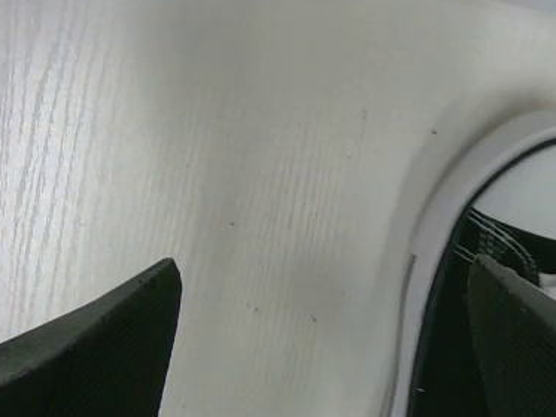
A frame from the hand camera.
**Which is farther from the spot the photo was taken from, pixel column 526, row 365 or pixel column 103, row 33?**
pixel column 103, row 33

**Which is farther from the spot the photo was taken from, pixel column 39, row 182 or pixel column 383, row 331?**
pixel column 383, row 331

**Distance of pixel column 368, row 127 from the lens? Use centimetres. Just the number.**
27.1

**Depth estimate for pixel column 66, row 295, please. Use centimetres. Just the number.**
27.0

